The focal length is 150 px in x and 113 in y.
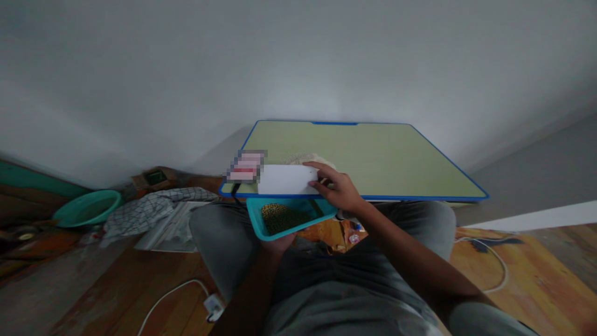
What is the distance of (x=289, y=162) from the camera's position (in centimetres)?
40.8

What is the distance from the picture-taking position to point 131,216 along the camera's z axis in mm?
815

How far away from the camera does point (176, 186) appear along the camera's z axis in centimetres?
103.5

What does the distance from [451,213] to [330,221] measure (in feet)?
2.066

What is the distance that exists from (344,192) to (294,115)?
535mm

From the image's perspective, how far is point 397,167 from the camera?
19.44 inches

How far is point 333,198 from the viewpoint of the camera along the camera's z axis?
0.270m

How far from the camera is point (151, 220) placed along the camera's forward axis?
0.797 meters

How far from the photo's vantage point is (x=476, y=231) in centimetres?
87.3

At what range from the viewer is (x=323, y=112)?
0.622 metres

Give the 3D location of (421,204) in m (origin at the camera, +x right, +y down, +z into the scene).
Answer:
(0.376, 0.151, 0.474)

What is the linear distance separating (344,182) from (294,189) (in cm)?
10.9

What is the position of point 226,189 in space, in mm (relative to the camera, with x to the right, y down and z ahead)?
(-177, 64, 336)

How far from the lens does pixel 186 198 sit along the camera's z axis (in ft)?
3.021

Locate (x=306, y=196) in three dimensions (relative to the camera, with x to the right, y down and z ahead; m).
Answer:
(0.003, 0.079, 0.318)

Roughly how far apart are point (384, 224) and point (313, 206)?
0.667 ft

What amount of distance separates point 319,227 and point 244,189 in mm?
753
